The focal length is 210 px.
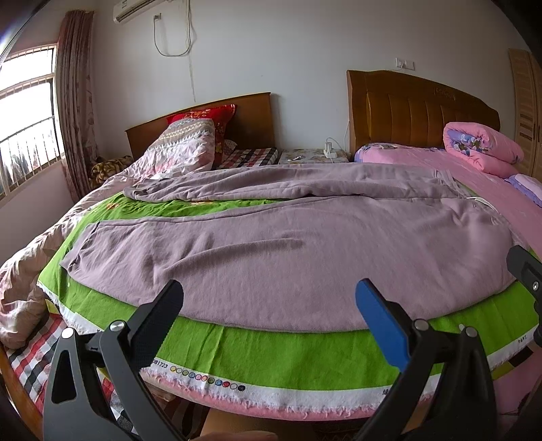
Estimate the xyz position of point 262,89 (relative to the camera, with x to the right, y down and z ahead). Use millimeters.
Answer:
(-60, -1044, 1392)

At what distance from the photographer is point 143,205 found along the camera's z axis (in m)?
0.448

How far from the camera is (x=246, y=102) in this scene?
1.430 metres

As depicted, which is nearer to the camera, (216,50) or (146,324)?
(146,324)

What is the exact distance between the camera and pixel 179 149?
3.939 feet

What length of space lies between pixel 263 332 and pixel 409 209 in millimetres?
304

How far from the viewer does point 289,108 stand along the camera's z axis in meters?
1.457

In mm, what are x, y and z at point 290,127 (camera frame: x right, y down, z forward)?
(162, -757, 1539)

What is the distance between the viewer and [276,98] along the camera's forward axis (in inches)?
56.00

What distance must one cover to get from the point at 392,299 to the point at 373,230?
12.2 cm

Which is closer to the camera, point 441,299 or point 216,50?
point 441,299

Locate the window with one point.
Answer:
[24,119]

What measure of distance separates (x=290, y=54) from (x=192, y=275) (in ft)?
5.511

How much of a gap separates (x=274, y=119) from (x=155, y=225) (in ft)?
4.788

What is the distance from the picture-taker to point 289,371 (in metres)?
0.136

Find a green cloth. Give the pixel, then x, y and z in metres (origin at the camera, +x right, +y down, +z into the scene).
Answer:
[271, 353], at (0.001, 0.109, 0.152)

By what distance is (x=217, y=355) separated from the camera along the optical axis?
151 mm

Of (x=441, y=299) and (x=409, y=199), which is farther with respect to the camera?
(x=409, y=199)

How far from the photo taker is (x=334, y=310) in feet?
0.585
